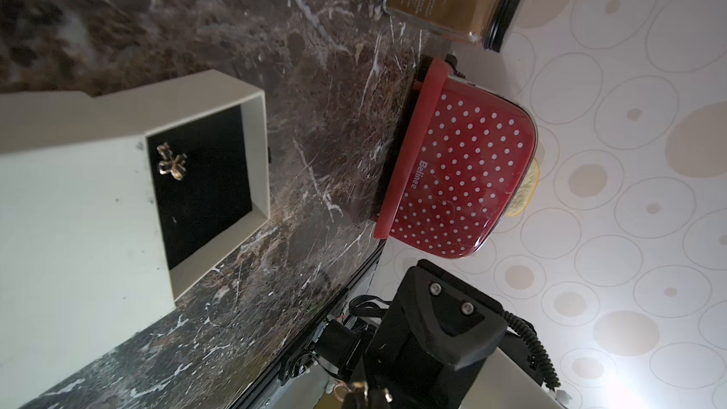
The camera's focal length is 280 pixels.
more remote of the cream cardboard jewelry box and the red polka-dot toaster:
The red polka-dot toaster
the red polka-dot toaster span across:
7.0 inches
